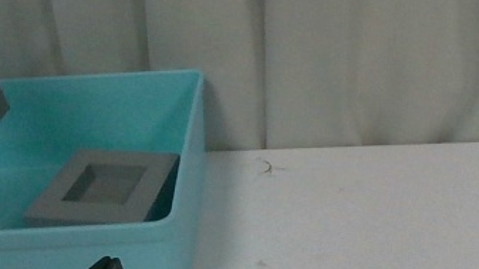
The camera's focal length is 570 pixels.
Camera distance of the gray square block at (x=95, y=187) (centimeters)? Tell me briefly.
Depth: 44.7 centimeters.

